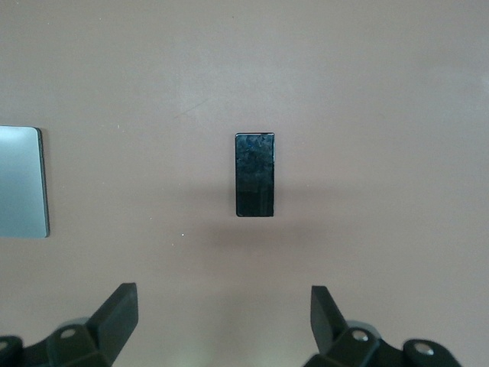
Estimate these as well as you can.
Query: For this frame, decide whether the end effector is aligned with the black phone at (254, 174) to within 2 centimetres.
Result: No.
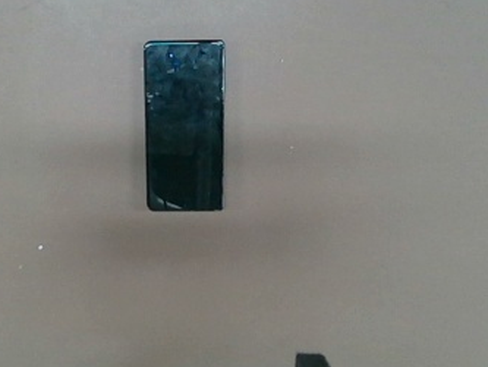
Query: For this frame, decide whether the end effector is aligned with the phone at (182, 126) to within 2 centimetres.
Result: No.
